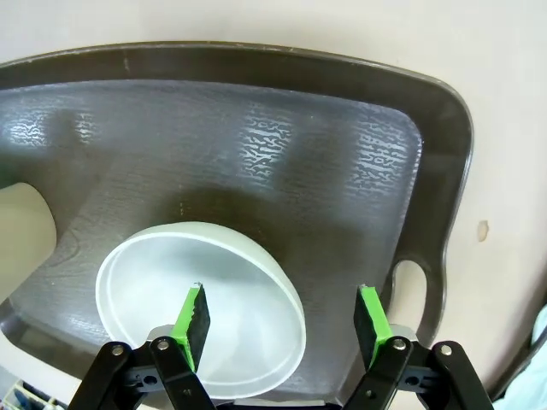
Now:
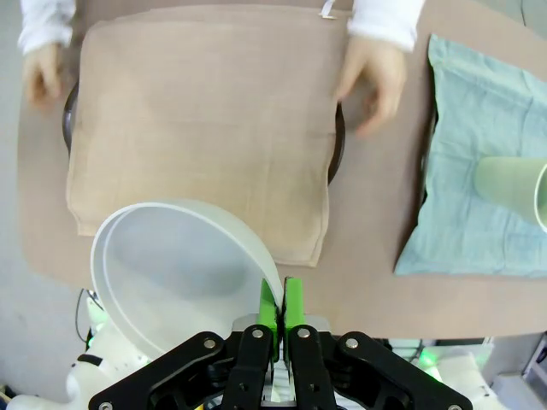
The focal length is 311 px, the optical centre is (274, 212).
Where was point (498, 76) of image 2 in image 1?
out of view
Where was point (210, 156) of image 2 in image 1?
hidden
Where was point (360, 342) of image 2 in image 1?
on the gripper
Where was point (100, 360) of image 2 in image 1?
out of view
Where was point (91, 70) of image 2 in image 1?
out of view
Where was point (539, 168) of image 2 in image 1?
out of view
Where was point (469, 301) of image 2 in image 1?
out of view
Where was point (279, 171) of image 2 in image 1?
hidden
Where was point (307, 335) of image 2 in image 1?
on the gripper
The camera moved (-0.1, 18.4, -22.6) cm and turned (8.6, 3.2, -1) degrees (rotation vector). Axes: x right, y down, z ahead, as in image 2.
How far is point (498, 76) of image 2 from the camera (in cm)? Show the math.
In image 1: out of view, so can't triangulate
Depth ≈ 36.9 cm
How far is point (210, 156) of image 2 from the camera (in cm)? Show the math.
In image 1: hidden, so can't triangulate
Depth ≈ 41.9 cm
